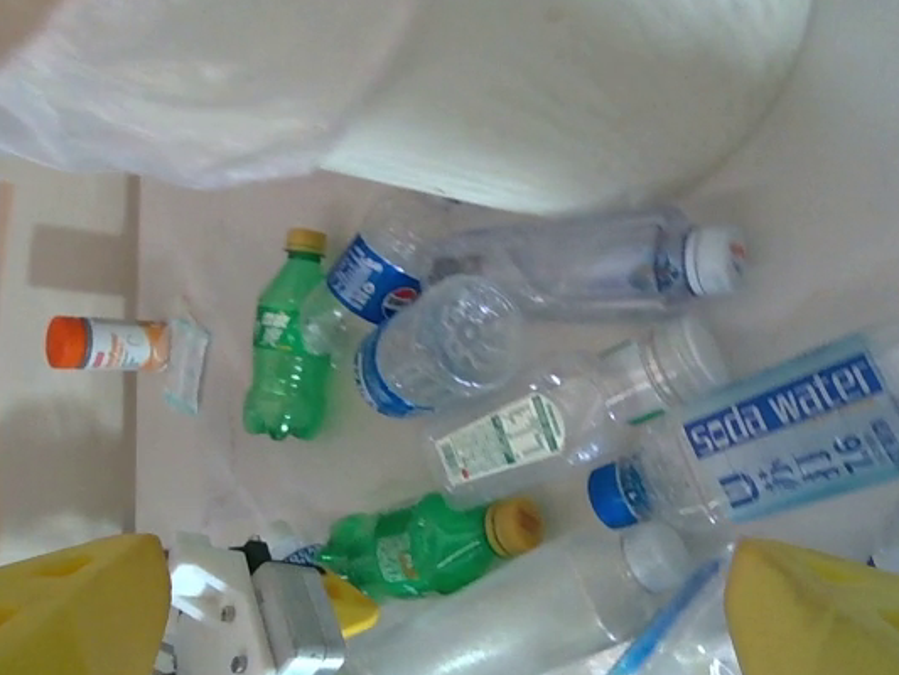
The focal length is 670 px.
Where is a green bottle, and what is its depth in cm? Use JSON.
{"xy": [425, 547], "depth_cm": 38.3}
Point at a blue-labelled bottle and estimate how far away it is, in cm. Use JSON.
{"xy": [859, 412], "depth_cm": 24.6}
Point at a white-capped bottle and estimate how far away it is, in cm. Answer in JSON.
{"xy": [604, 265], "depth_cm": 33.0}
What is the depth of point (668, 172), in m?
0.323
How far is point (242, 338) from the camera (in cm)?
61.7
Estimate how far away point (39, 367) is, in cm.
74.5
